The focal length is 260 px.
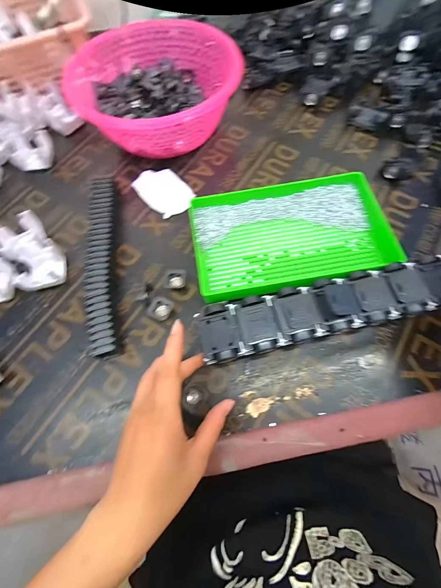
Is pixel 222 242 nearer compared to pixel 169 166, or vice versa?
pixel 222 242

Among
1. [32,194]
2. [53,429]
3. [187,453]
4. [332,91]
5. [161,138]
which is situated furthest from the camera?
[332,91]

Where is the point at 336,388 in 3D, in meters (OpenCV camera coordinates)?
(0.130, 0.107, 0.292)

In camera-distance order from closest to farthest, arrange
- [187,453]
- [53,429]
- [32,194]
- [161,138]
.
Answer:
[187,453] → [53,429] → [161,138] → [32,194]

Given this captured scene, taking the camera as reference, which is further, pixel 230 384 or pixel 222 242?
pixel 222 242

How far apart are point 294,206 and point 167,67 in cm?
36.4

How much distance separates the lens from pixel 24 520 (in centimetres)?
26.3

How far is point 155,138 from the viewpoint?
371mm

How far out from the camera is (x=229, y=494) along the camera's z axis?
14.77 inches

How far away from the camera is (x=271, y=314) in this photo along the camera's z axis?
28.6 cm

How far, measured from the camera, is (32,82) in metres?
0.48

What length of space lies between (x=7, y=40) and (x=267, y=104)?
44.8cm

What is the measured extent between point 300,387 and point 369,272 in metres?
0.15

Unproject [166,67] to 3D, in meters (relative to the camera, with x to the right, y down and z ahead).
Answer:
(-0.099, -0.410, 0.470)

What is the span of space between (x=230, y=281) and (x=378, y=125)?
382mm

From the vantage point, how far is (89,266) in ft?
1.11

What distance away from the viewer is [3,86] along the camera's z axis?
444 mm

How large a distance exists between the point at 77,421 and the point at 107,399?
39 mm

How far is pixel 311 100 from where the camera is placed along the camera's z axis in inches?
18.42

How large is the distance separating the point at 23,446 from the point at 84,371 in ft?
0.30

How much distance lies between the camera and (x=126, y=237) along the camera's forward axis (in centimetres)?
38.7

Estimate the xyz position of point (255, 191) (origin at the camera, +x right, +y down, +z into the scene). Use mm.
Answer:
(52, -149, 379)

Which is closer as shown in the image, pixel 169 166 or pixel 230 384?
pixel 230 384
